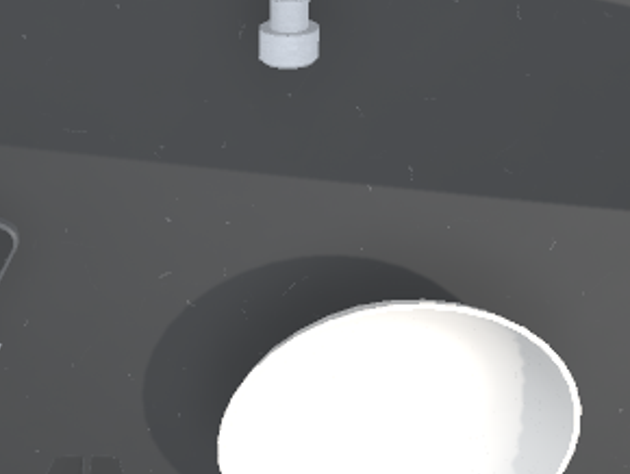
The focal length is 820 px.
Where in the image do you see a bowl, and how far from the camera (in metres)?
(398, 431), 0.488 metres

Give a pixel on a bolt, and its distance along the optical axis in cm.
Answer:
(290, 11), 33.3 cm

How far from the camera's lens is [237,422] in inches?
17.19

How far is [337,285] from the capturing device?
432 mm

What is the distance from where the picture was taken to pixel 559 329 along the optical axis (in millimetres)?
467

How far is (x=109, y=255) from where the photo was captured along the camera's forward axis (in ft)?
1.324

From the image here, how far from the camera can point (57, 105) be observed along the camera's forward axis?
35.8 centimetres
